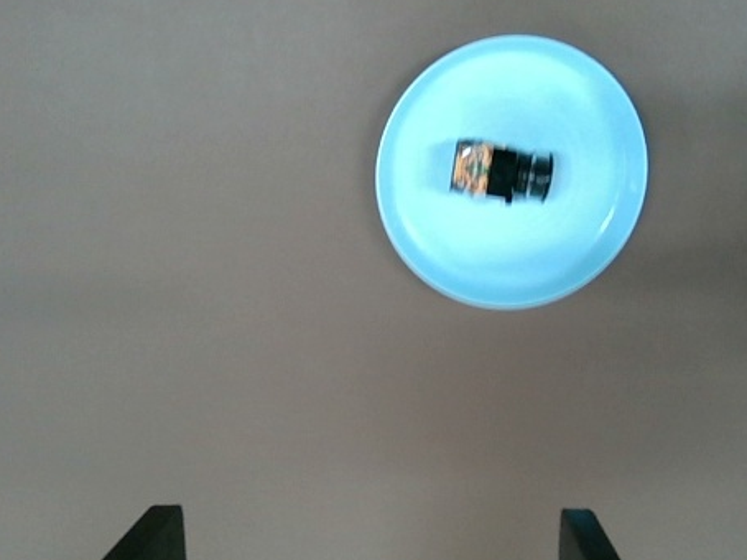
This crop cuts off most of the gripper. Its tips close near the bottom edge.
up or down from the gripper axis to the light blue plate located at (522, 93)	up
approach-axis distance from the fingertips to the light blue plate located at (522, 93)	28.2 cm
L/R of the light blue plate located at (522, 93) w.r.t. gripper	right
